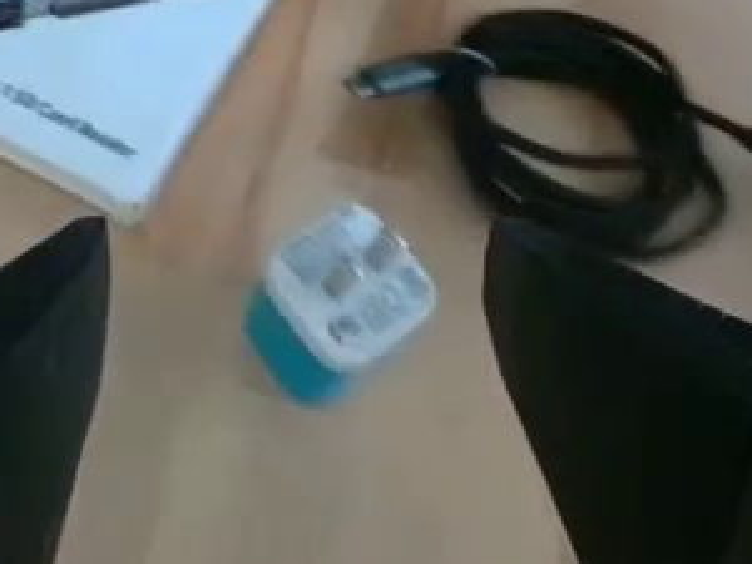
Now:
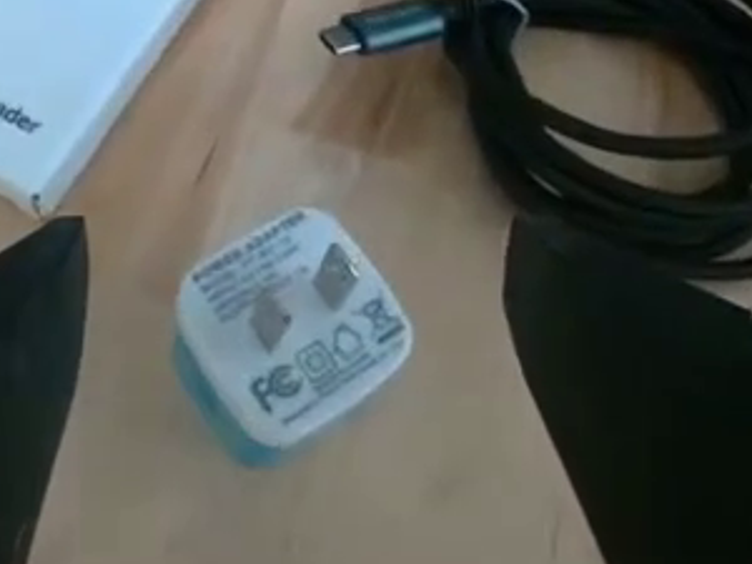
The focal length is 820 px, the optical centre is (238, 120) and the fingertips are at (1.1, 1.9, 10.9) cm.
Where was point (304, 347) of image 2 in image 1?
[362, 300]
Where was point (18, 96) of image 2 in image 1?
[117, 130]
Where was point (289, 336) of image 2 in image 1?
[350, 293]
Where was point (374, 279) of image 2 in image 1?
[405, 254]
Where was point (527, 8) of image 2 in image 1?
[494, 62]
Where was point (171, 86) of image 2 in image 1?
[222, 125]
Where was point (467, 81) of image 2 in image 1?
[452, 117]
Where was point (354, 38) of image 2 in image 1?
[369, 85]
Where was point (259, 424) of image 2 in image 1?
[333, 355]
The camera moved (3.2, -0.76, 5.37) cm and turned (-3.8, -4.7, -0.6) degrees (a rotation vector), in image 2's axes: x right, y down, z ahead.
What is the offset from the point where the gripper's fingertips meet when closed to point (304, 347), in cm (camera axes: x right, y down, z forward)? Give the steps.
Same point in image 1: (362, 300)
Lens distortion: small
Without the rotation = (362, 300) rotated by (3.8, 4.7, 0.6) degrees = (428, 248)
Disparity in x = 428 − 304 = 124 px
Pixels from centre = 428 − 238 = 190 px
Depth = (focal length × move right − pixels from centre × move ahead) / disparity = (820 × 3.2 − 190 × 5.37) / 124 = (2624 − 1020.3) / 124 = 1603.7 / 124 = 12.9 cm
Right of the camera = (x − centre x) × depth / focal length = (304 − 238) × 12.9 / 820 = 1.0 cm
Down from the camera = (y − centre y) × depth / focal length = (347 − 120) × 12.9 / 820 = 3.6 cm
From the fingertips = (right, down, depth) − fingertips = (1.0, 3.6, 12.9) − (1.1, 1.9, 10.9) = (-0.1, 1.7, 2.0) cm
Between the fingers? no
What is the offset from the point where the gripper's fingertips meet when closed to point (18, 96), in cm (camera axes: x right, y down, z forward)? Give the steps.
Same point in image 1: (117, 130)
Lens distortion: small
Without the rotation = (117, 130) rotated by (3.8, 4.7, 0.6) degrees = (185, 75)
Disparity in x = 185 − 18 = 167 px
Pixels from centre = 185 − 238 = -53 px
Depth = (focal length × move right − pixels from centre × move ahead) / disparity = (820 × 3.2 − (-53) × 5.37) / 167 = (2624 − (-284.61)) / 167 = 2908.61 / 167 = 17.4 cm
Right of the camera = (x − centre x) × depth / focal length = (18 − 238) × 17.4 / 820 = -4.7 cm
Down from the camera = (y − centre y) × depth / focal length = (96 − 120) × 17.4 / 820 = -0.5 cm
From the fingertips = (right, down, depth) − fingertips = (-4.7, -0.5, 17.4) − (1.1, 1.9, 10.9) = (-5.8, -2.4, 6.5) cm
Between the fingers? no
